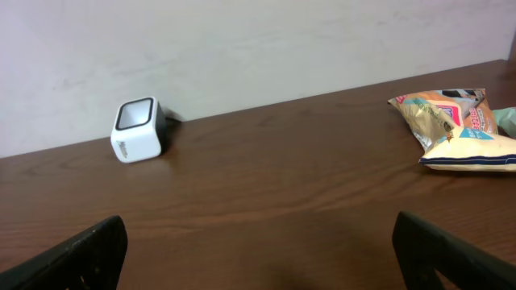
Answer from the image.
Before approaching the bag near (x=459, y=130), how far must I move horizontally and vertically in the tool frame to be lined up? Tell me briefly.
Shift 22.7 centimeters to the right and 3.5 centimeters down.
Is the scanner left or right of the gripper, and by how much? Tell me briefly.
Roughly 21.4 centimeters to the left for the scanner.
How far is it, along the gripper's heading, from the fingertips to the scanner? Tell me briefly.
Looks like 36.7 centimeters.
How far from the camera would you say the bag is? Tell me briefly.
Roughly 29.0 centimeters from the viewpoint.
